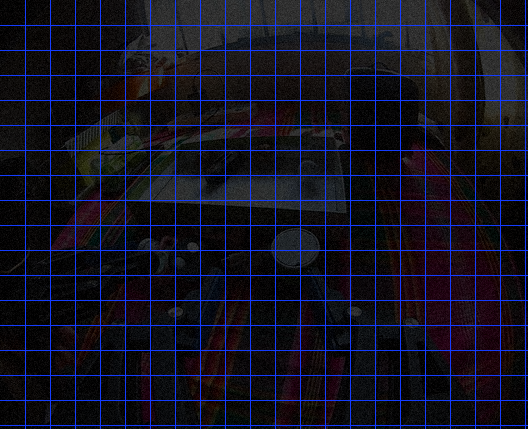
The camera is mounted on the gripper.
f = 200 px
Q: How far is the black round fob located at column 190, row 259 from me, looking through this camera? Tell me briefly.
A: It's roughly 15.9 cm from the lens.
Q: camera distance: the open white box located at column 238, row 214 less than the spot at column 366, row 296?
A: No
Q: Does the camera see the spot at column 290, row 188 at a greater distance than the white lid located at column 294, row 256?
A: Yes
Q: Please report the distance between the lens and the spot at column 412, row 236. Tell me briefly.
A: I'd estimate 16.1 cm.
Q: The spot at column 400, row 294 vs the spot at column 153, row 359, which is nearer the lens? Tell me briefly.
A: The spot at column 153, row 359, I think.
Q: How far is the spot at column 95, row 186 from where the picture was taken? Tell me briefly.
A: About 35.8 cm from the camera.
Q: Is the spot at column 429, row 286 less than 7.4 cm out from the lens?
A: No
